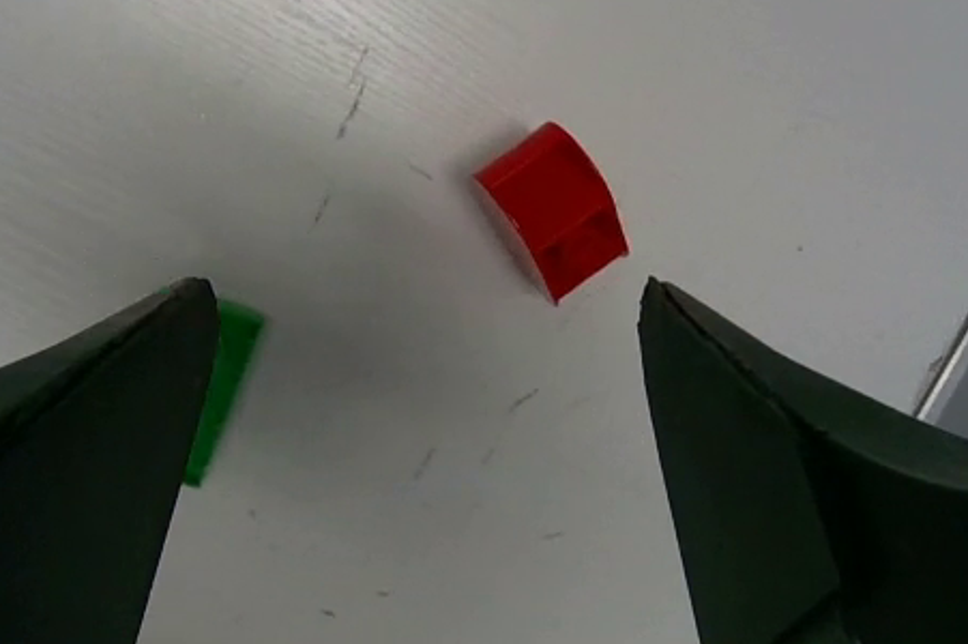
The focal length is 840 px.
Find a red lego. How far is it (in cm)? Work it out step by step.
Position in the image: (544, 181)
Edge pixels: (513, 149), (598, 270)
Size in the image = √((598 − 513)² + (270 − 149)²) = 148 px
Real size ≈ 5.1 cm
Depth = focal length × real size ÷ size in the image = 840 × 5.1 ÷ 148 = 28.9 cm
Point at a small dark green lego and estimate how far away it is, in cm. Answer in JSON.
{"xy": [239, 325], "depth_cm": 28.8}
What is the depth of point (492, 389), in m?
0.326
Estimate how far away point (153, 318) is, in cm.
11.9
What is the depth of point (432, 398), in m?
0.321
